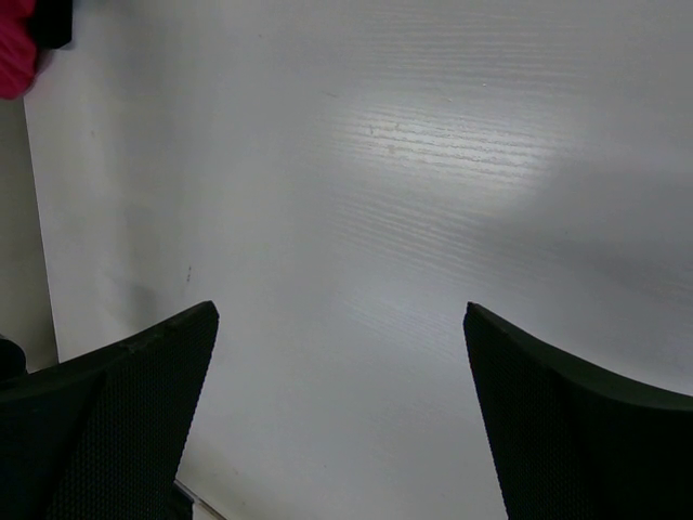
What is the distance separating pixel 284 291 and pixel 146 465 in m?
0.26

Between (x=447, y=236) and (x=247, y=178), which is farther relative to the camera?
(x=247, y=178)

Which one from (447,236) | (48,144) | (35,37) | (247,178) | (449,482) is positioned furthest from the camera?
(48,144)

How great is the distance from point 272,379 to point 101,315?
30.1cm

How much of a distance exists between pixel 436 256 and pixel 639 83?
141mm

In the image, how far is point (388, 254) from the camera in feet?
0.98

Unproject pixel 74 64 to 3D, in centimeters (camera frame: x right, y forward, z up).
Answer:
(-30.5, 45.3, 20.8)

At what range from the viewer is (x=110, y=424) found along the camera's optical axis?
86 millimetres

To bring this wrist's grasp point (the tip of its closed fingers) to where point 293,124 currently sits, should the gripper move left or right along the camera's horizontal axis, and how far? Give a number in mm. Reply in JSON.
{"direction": "left", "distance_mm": 41}

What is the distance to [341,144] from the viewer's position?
299mm

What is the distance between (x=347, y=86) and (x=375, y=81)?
22 mm

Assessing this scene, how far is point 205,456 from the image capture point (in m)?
0.49

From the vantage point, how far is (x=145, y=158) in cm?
42.3

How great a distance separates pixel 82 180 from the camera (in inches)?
19.55

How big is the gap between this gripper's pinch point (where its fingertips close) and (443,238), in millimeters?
143

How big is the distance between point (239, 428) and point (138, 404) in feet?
1.25

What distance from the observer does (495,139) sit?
0.800ft

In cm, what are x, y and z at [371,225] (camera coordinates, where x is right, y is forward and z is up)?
(1.1, 30.1, 2.2)

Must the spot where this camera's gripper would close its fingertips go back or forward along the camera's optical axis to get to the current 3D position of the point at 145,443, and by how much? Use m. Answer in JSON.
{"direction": "back", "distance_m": 0.049}

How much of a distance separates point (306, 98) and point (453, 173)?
12.3 cm

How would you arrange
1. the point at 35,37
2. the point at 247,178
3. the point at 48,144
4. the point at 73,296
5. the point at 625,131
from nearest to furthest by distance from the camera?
the point at 625,131 < the point at 247,178 < the point at 35,37 < the point at 48,144 < the point at 73,296

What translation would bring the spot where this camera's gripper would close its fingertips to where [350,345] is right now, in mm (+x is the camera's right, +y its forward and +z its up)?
(1, 187, -50)

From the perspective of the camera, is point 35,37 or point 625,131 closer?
point 625,131

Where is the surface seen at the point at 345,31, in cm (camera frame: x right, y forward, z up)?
(-0.7, 27.8, 14.8)

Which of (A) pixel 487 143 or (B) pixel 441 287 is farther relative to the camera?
(B) pixel 441 287

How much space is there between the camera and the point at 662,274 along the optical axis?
215mm

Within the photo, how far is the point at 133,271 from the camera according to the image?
1.584ft
